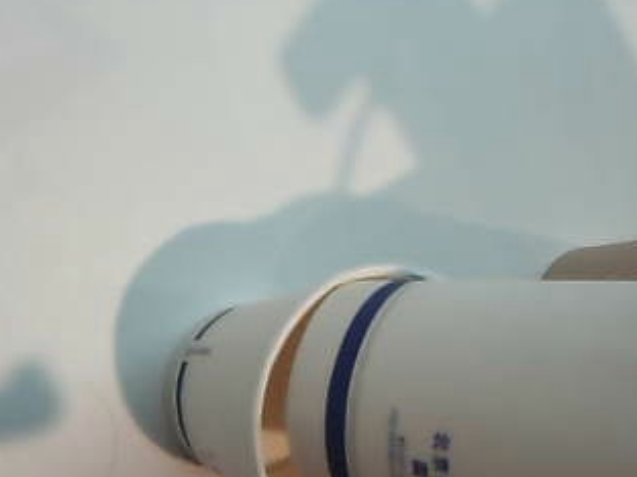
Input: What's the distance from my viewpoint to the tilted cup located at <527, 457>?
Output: I'd say 15.4 cm.
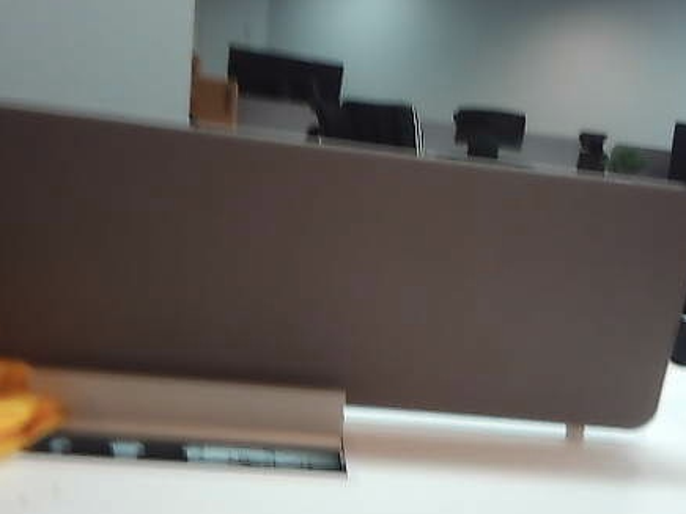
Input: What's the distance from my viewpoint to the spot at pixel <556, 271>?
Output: I'd say 87.5 cm.
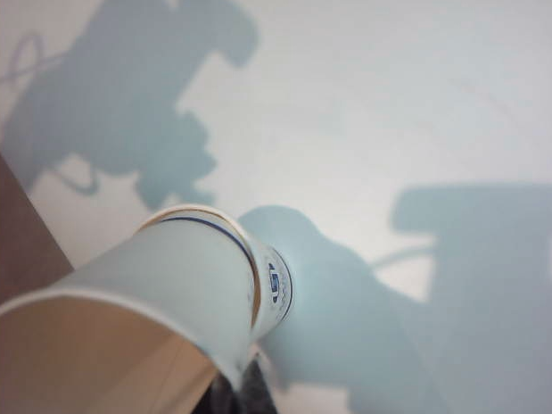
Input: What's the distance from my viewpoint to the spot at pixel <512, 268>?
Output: I'd say 20.2 cm.
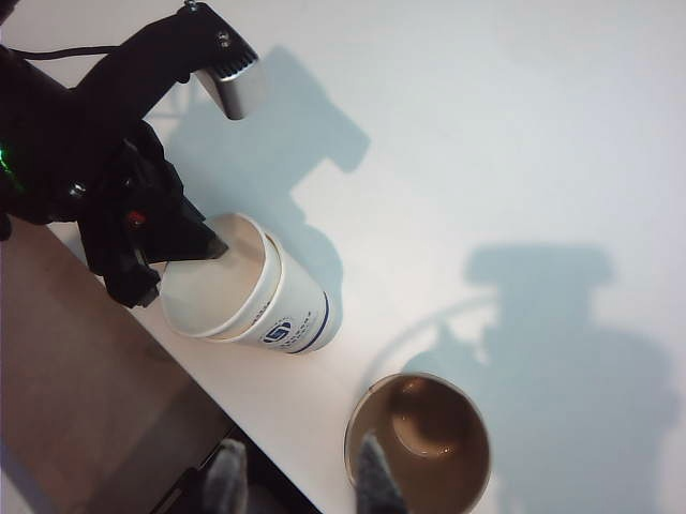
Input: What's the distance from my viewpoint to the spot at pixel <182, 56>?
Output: I'd say 20.5 cm.
